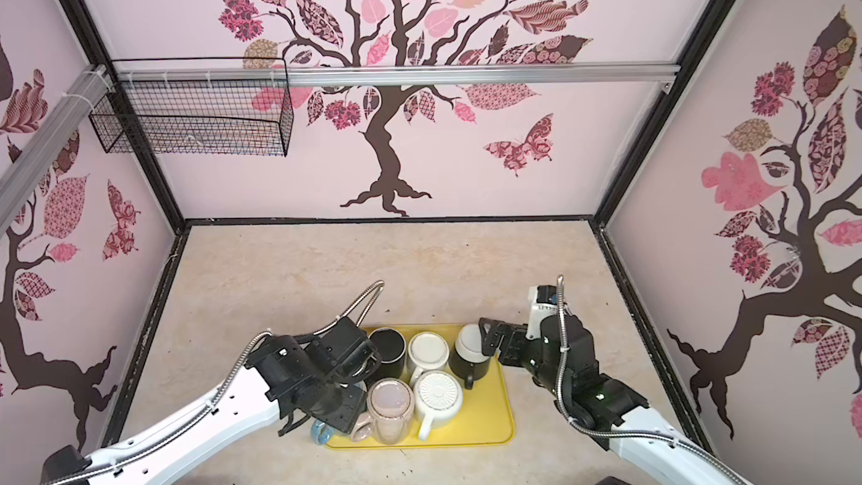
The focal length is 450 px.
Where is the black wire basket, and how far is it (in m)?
(149, 104), 0.966 m
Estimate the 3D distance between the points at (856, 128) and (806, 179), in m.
0.093
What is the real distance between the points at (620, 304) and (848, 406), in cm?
45.0
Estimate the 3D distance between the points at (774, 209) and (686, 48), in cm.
38.0
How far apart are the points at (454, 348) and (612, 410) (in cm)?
36.1
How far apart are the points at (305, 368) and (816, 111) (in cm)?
85.0
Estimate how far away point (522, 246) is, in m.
1.187
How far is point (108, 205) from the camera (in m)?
0.962
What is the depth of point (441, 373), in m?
0.856
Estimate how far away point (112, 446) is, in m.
0.428
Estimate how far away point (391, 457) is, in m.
0.847
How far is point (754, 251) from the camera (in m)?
0.793
